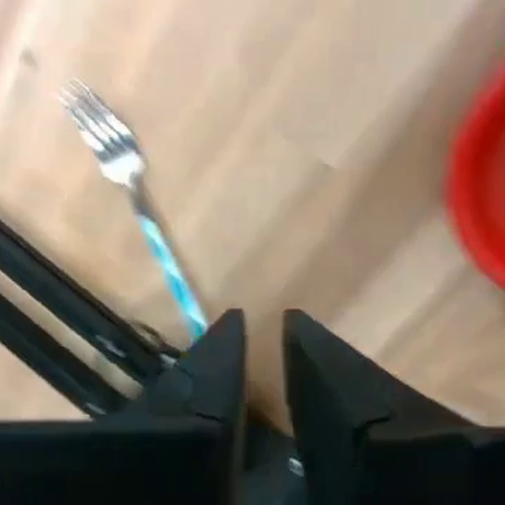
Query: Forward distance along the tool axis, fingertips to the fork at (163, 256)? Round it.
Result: Something like 19 cm.
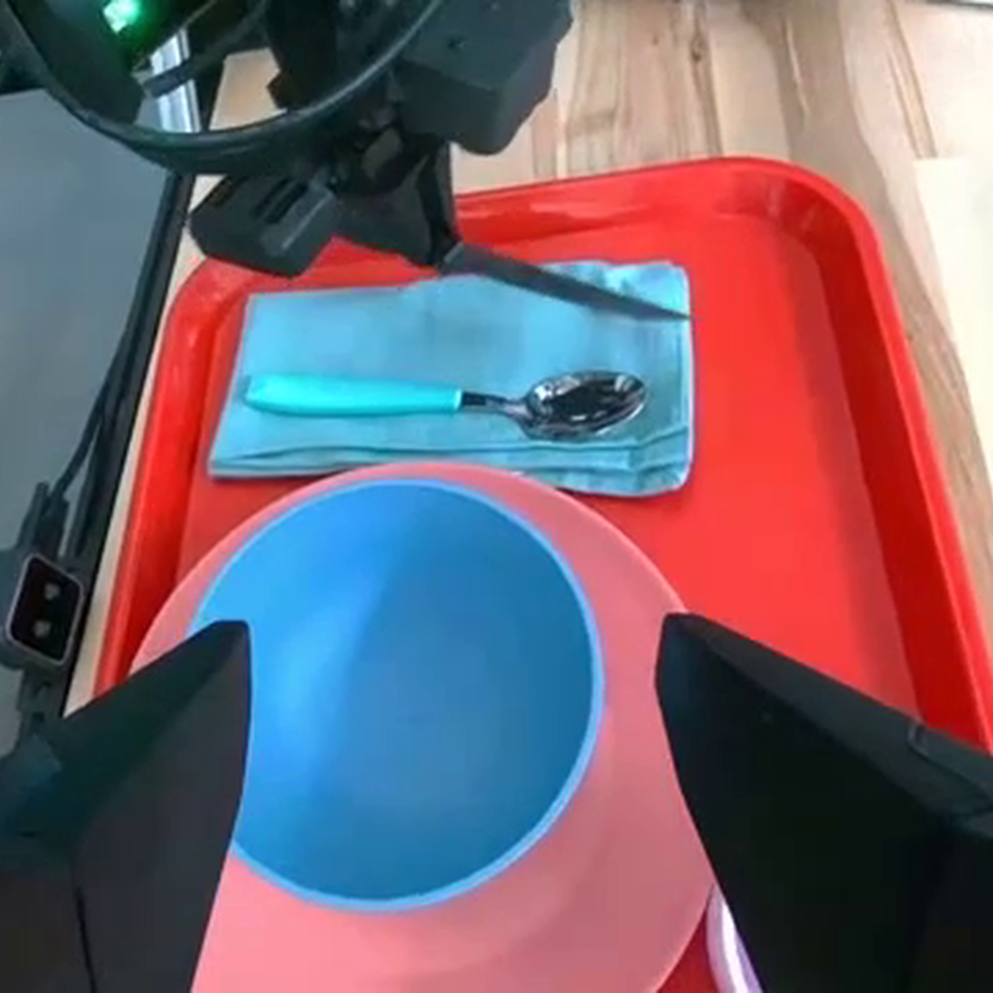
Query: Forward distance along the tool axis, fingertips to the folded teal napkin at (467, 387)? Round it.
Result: Something like 33 cm.
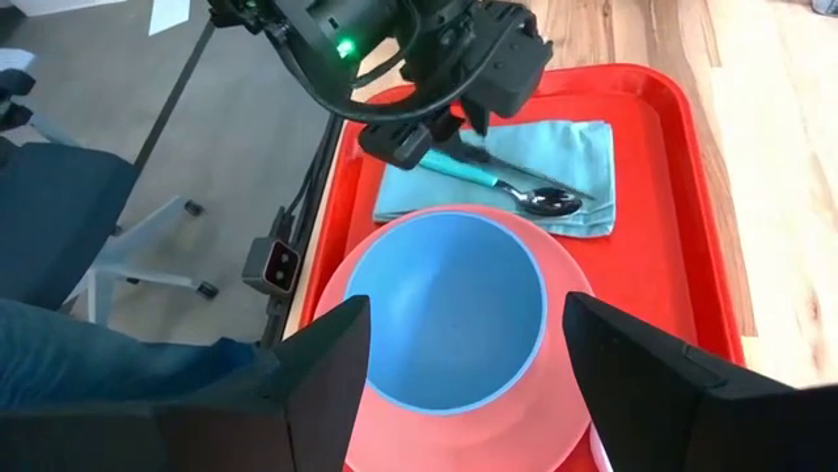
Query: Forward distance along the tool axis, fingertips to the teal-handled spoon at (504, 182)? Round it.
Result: Something like 32 cm.
